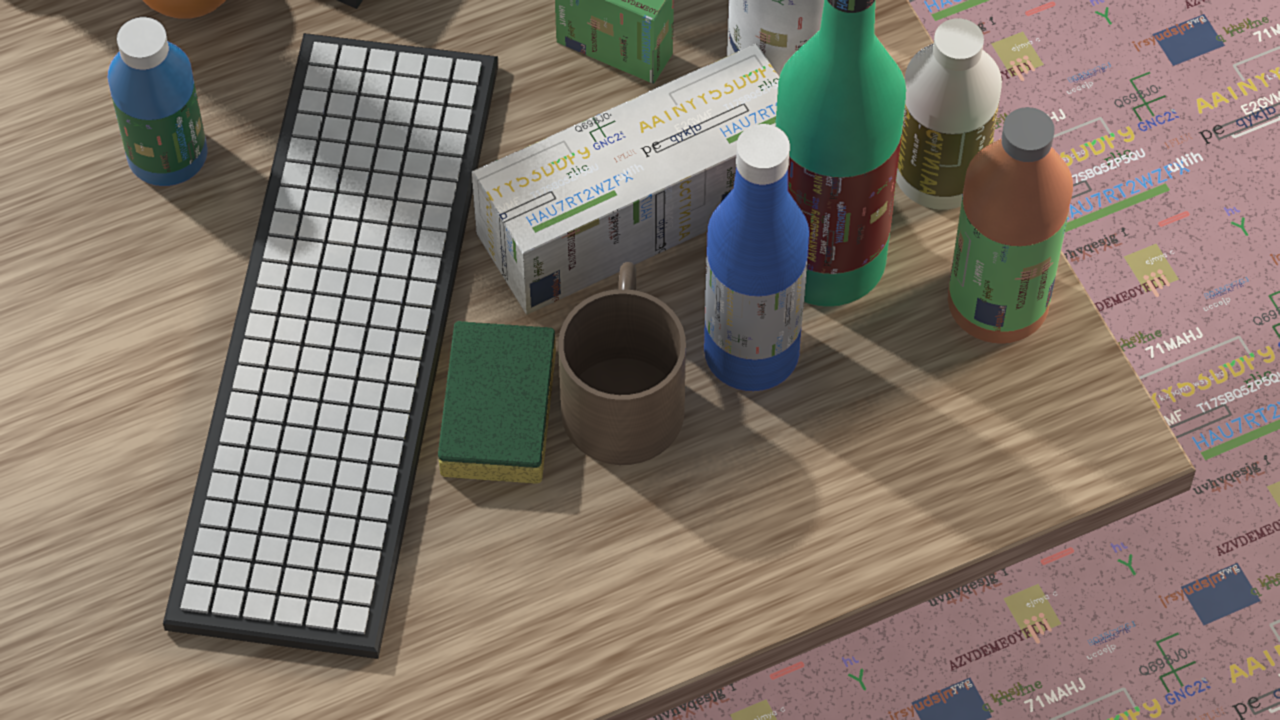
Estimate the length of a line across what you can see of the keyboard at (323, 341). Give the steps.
Physical size ≈ 13.1 cm
Edges: (234, 323), (437, 364)
Size in pixels = √((437 − 234)² + (364 − 323)²) = 207 px
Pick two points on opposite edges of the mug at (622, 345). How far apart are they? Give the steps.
Physical size ≈ 12.2 cm
Edges: (622, 265), (622, 464)
Size in pixels = 464 − 265 = 199 px
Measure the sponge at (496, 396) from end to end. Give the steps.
Physical size ≈ 10.1 cm
Edges: (488, 479), (505, 324)
Size in pixels = √((505 − 488)² + (479 − 324)²) = 156 px
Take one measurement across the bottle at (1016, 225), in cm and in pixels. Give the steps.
Physical size ≈ 6.3 cm
Edges: (959, 215), (1063, 234)
Size in pixels = √((1063 − 959)² + (234 − 215)²) = 106 px
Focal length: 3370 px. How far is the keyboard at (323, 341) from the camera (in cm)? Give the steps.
Distance from the camera = focal length × physical size / size in pixels = 3370 × 13.1 / 207 = 213.3 cm
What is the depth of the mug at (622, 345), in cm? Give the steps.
Distance from the camera = focal length × physical size / size in pixels = 3370 × 12.2 / 199 = 206.6 cm
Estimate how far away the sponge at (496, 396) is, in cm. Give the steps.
Distance from the camera = focal length × physical size / size in pixels = 3370 × 10.1 / 156 = 218.2 cm
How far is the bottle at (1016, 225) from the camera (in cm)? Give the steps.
Distance from the camera = focal length × physical size / size in pixels = 3370 × 6.3 / 106 = 200.3 cm
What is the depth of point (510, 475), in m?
2.060
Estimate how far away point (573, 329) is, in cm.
204.5
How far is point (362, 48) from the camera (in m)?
2.209
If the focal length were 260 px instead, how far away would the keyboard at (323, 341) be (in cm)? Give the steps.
Distance from the camera = focal length × physical size / size in pixels = 260 × 13.1 / 207 = 16.5 cm
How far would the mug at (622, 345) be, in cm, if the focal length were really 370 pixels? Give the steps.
Distance from the camera = focal length × physical size / size in pixels = 370 × 12.2 / 199 = 22.7 cm
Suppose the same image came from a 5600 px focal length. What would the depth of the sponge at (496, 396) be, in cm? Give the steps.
Distance from the camera = focal length × physical size / size in pixels = 5600 × 10.1 / 156 = 362.6 cm
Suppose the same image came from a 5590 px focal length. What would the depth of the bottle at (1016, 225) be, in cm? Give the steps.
Distance from the camera = focal length × physical size / size in pixels = 5590 × 6.3 / 106 = 332.2 cm
